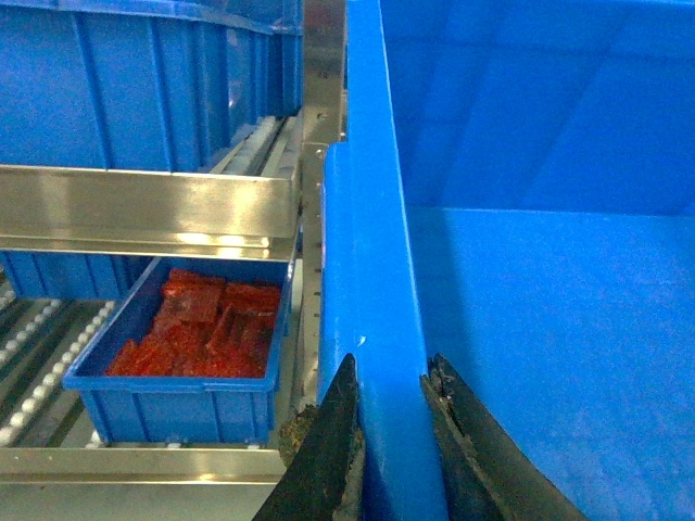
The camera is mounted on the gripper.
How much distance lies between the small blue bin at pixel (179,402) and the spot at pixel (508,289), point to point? 25.7 inches.
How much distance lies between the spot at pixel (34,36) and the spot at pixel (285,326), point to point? 23.4 inches.
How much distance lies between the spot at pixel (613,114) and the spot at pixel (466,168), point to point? 3.6 inches.
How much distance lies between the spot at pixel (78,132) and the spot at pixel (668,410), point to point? 21.3 inches.
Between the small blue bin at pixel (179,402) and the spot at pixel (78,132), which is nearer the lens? The spot at pixel (78,132).
